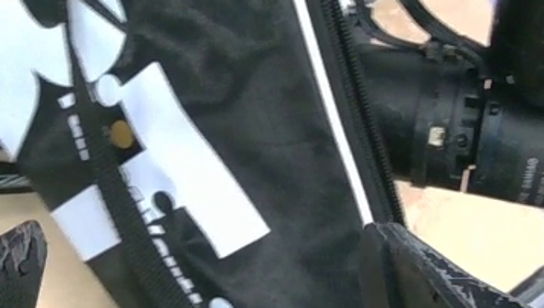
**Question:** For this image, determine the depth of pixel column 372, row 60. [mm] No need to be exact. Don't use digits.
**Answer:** two hundred sixty-eight millimetres

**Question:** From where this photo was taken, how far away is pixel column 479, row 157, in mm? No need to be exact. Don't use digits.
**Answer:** two hundred fifty-four millimetres

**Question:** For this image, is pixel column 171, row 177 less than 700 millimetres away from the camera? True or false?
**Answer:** true

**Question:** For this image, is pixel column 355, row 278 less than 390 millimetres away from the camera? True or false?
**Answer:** true

